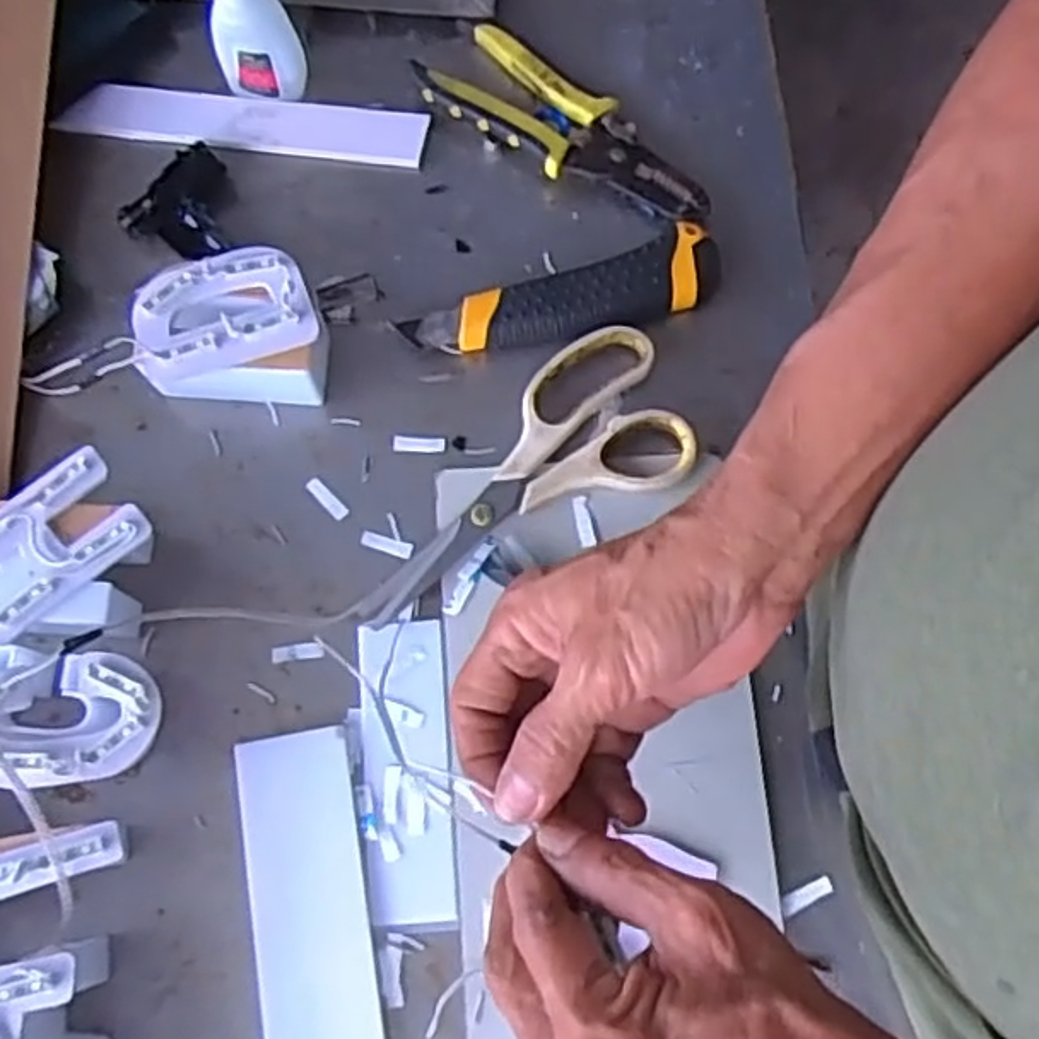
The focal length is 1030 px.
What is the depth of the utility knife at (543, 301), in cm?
51.9
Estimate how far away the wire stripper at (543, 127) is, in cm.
54.6
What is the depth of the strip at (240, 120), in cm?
56.0
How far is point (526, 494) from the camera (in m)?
0.49
